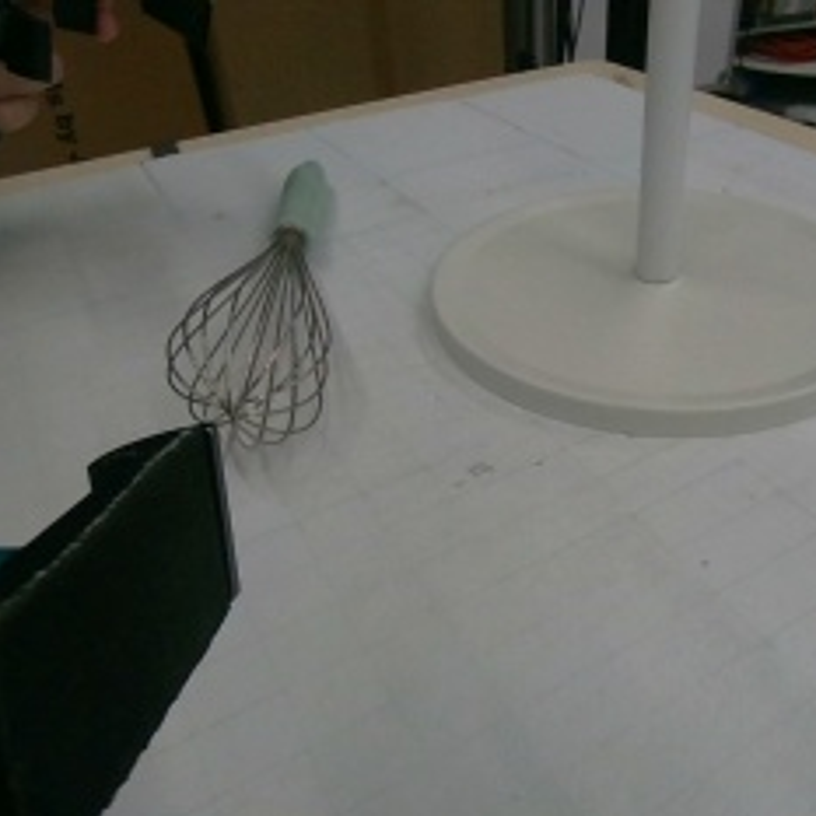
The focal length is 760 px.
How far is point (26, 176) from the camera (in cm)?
52.3
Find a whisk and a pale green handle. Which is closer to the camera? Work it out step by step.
Whisk: pixel (250, 337), depth ~ 34.4 cm
Pale green handle: pixel (306, 201), depth ~ 44.8 cm
Compare the depths: 34.4 < 44.8
Closer to the camera: whisk
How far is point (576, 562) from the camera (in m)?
0.233
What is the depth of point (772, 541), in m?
0.236
